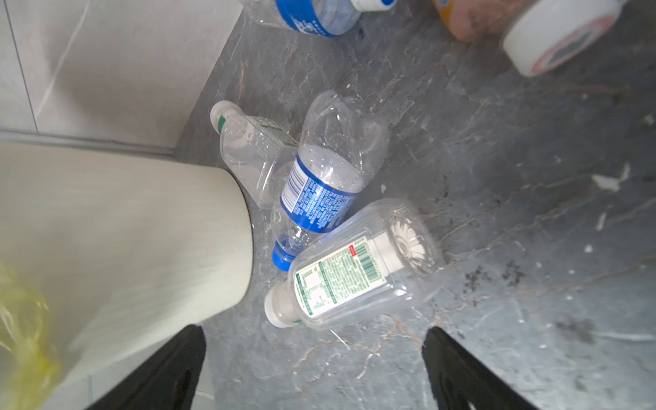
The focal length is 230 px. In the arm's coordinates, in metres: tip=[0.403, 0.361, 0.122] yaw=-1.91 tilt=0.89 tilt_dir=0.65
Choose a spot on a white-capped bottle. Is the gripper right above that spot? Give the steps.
White-capped bottle: pixel (370, 269)
Where the gripper would land: (376, 297)
Offset right in the image: about -0.003 m
Offset up in the image: about 0.015 m
Image right, in the arm's axes = (cos(yaw), sin(yaw)) = (cos(-1.91), sin(-1.91)) = (-0.333, -0.943)
Image up, in the arm's axes = (-sin(yaw), cos(yaw)) = (0.943, -0.333)
Move = offset right * image right + offset up * image up = -0.003 * (-0.333, -0.943) + 0.015 * (0.943, -0.333) = (0.015, -0.002) m
Goal = tip + move = (0.403, 0.361) + (0.015, -0.002) = (0.418, 0.359) m
Distance to move = sqrt(0.015^2 + (-0.002)^2) = 0.015 m
Lined up (within 0.02 m)? 0.015 < 0.02, so yes
